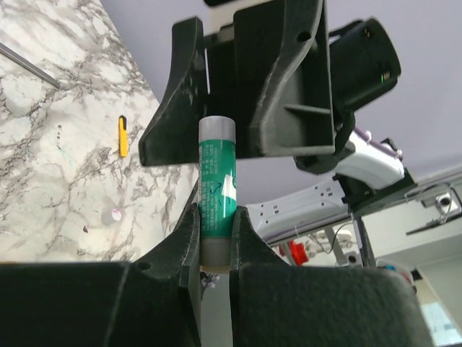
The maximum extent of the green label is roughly 5cm.
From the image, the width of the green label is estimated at 2cm.
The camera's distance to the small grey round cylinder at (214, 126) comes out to 14cm.
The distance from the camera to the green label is 14cm.
